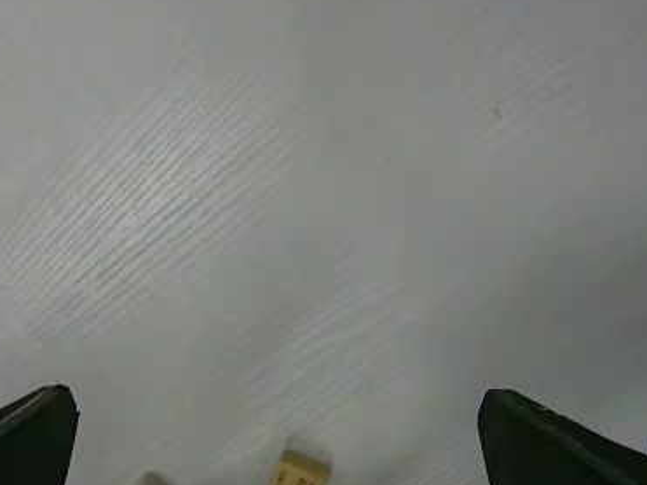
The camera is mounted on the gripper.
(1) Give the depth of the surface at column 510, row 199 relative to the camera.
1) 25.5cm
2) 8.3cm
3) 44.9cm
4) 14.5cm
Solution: 1) 25.5cm
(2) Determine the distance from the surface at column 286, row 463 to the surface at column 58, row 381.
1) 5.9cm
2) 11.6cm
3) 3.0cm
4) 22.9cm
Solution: 2) 11.6cm
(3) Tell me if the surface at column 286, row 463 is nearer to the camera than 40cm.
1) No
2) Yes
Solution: 2) Yes
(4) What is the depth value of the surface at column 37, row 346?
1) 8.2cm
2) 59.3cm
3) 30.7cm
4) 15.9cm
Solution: 3) 30.7cm
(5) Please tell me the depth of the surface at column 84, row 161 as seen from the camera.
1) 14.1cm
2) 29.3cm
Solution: 2) 29.3cm
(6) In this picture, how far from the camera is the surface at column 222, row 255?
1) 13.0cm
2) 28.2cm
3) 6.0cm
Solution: 2) 28.2cm
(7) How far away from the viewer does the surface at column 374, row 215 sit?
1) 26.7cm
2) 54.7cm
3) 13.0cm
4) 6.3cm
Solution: 1) 26.7cm
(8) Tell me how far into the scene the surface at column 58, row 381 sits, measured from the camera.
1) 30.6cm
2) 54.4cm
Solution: 1) 30.6cm
